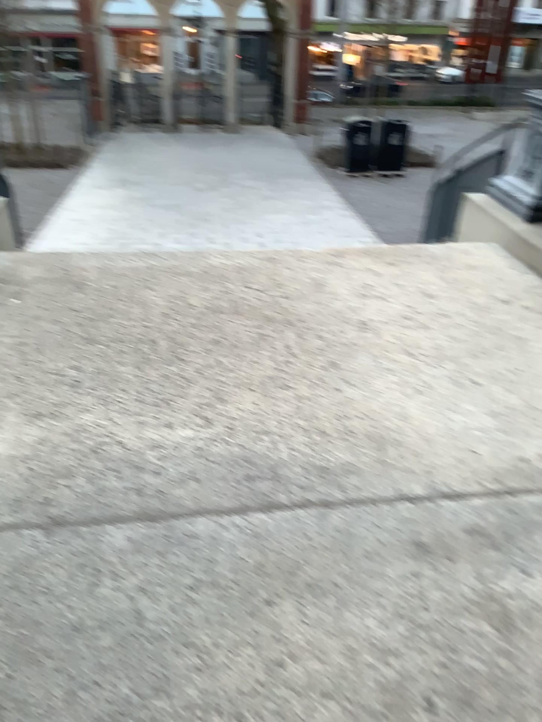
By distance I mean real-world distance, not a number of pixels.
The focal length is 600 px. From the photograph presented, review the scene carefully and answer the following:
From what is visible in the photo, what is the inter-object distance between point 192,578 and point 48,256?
2.70 meters

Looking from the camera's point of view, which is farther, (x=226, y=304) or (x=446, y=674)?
(x=226, y=304)

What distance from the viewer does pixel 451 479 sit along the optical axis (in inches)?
82.1

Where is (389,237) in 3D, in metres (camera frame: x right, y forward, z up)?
(0.88, 4.40, 0.86)

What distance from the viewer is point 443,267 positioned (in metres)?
3.80

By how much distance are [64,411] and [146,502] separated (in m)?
0.64

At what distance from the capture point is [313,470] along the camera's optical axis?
2.11 metres

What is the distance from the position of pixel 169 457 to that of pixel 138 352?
2.58 ft

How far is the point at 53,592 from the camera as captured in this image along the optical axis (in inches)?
65.2

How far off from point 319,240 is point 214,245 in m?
0.72

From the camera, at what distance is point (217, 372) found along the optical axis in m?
2.67

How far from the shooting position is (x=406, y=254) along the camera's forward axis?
3.98 metres

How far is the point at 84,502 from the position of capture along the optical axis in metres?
1.95

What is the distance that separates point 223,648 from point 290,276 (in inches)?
96.7

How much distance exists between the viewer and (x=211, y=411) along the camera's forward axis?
2.40m

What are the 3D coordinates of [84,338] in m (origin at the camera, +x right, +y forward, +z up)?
(-0.90, 2.91, 0.07)

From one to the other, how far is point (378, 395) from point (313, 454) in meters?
0.50

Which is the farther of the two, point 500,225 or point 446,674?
point 500,225

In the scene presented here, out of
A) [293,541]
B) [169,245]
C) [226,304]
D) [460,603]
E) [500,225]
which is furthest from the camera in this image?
[500,225]

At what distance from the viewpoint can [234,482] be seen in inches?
80.8

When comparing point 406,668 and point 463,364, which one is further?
point 463,364

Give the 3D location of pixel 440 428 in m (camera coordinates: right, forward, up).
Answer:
(0.67, 2.33, -0.30)

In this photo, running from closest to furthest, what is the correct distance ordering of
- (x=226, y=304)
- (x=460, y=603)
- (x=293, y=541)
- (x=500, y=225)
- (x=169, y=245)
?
(x=460, y=603)
(x=293, y=541)
(x=226, y=304)
(x=169, y=245)
(x=500, y=225)
